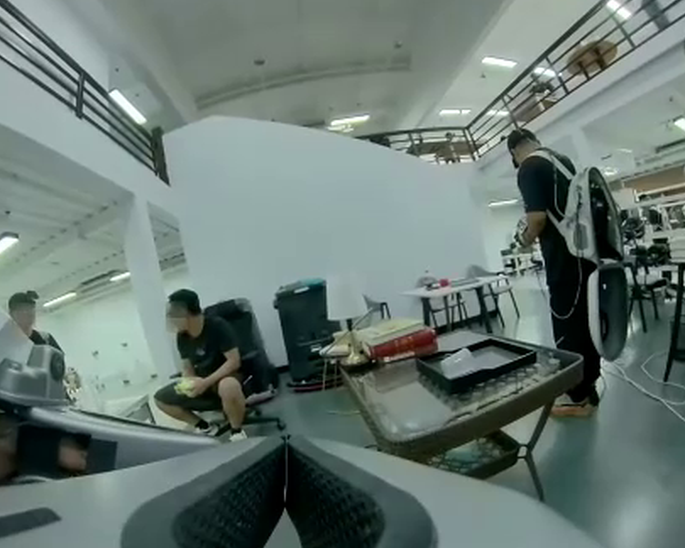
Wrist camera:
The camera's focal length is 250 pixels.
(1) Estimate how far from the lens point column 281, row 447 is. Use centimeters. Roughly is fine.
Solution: 8
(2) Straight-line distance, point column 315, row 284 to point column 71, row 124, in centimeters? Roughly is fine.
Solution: 252
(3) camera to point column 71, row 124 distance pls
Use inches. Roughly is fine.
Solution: 48
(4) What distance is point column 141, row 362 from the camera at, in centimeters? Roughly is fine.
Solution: 406
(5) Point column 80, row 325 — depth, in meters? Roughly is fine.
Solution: 3.79
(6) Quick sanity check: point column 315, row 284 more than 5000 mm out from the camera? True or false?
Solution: False
